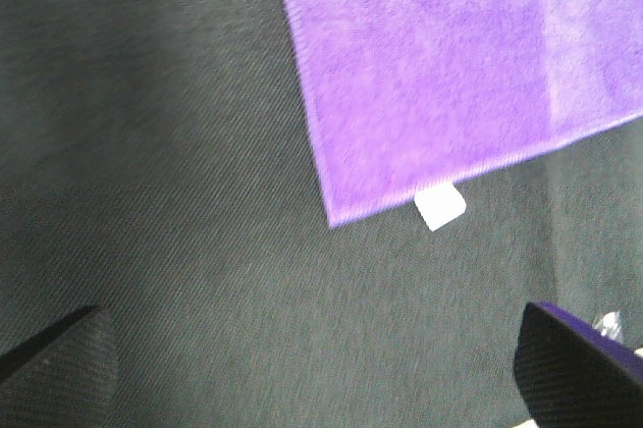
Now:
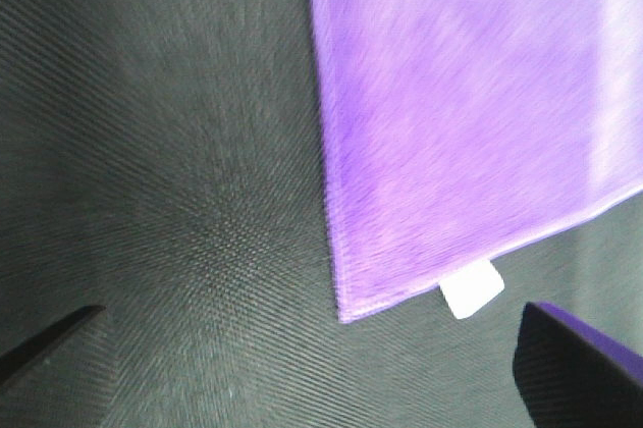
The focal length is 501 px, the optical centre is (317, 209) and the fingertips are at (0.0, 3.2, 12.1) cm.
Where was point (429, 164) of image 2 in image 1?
[392, 104]
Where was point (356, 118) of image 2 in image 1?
[325, 68]
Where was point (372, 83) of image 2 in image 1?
[336, 41]
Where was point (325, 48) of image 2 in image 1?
[296, 18]
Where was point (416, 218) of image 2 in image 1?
[385, 146]
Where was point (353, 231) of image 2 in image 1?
[331, 154]
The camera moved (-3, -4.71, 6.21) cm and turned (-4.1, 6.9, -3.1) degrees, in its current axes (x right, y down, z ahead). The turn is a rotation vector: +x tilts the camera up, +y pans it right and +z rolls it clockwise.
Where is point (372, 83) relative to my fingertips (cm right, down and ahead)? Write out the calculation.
Same point in image 1: (336, 41)
Lens distortion: small
Without the rotation = (336, 41) rotated by (4.1, -6.9, 3.1) degrees = (286, -1)
Shift in x = 286 - 372 = -86 px
Pixels from centre = 286 - 317 = -31 px
Depth = (focal length * move right - pixels from centre * move ahead) / shift = (501 * (-3) - (-31) * 6.21) / (-86) = (-1503 - (-192.51)) / (-86) = -1310.49 / (-86) = 15.2 cm
Right of the camera = (x - centre x) * depth / focal length = (372 - 317) * 15.2 / 501 = 1.7 cm
Down from the camera = (y - centre y) * depth / focal length = (83 - 209) * 15.2 / 501 = -3.8 cm
From the fingertips = (right, down, depth) - fingertips = (1.7, -3.8, 15.2) - (0.0, 3.2, 12.1) = (1.7, -7.0, 3.1) cm
If I closed now, would that point be between the fingertips? no
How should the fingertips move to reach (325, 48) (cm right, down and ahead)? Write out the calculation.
Same point in image 1: (296, 18)
Lens distortion: small
Without the rotation = (296, 18) rotated by (4.1, -6.9, 3.1) degrees = (245, -29)
Shift in x = 245 - 325 = -80 px
Pixels from centre = 245 - 317 = -72 px
Depth = (focal length * move right - pixels from centre * move ahead) / shift = (501 * (-3) - (-72) * 6.21) / (-80) = (-1503 - (-447.12)) / (-80) = -1055.88 / (-80) = 13.2 cm
Right of the camera = (x - centre x) * depth / focal length = (325 - 317) * 13.2 / 501 = 0.2 cm
Down from the camera = (y - centre y) * depth / focal length = (48 - 209) * 13.2 / 501 = -4.2 cm
From the fingertips = (right, down, depth) - fingertips = (0.2, -4.2, 13.2) - (0.0, 3.2, 12.1) = (0.2, -7.4, 1.1) cm
If I closed now, would that point be between the fingertips? no
